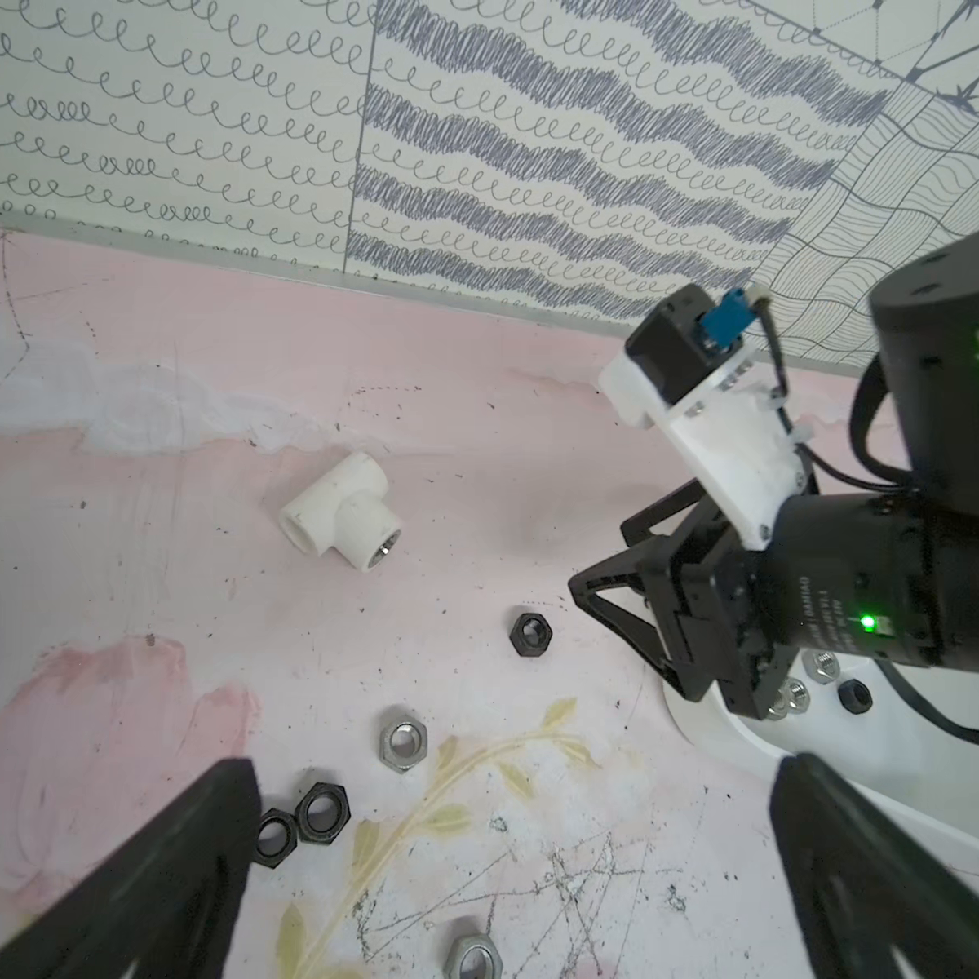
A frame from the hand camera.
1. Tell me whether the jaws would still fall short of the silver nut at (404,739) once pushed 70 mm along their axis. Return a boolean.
true
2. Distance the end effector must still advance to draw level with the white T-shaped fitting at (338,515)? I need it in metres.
0.217 m
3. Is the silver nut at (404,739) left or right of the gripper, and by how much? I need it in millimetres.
left 61 mm
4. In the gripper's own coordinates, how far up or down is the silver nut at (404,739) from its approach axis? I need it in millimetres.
down 164 mm
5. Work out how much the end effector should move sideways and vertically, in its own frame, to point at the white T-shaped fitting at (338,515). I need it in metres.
left 0.105 m, down 0.077 m
